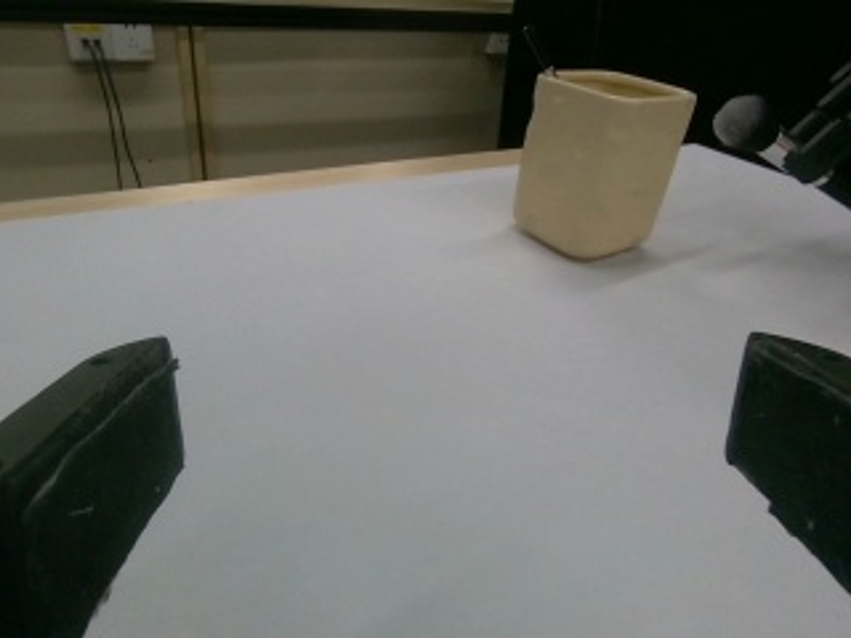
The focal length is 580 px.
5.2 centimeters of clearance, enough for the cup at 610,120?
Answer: No.
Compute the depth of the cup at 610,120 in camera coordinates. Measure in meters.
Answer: It's 0.339 meters away.
